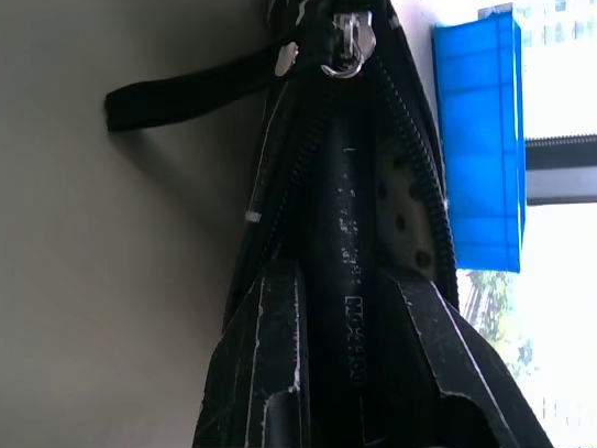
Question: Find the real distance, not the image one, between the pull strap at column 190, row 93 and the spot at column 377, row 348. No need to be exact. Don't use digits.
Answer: Seventy-one millimetres.

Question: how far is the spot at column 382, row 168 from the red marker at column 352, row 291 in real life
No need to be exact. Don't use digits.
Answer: Thirty millimetres.

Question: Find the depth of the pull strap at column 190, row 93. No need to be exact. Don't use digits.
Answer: One hundred three millimetres.

